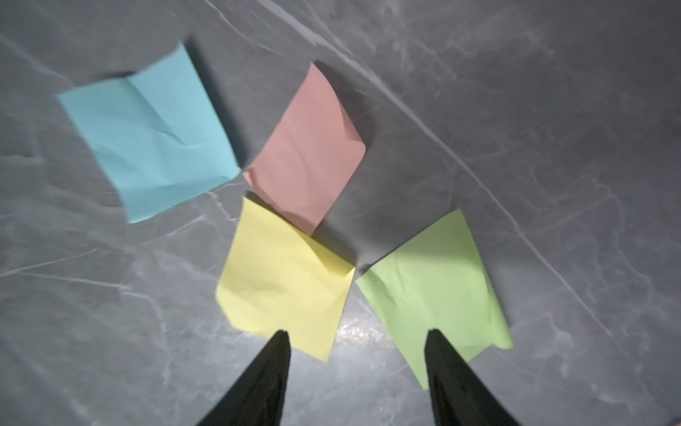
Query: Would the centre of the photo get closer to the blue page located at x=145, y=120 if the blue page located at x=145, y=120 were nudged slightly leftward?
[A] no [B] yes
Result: [A]
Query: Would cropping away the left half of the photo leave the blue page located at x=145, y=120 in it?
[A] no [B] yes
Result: [A]
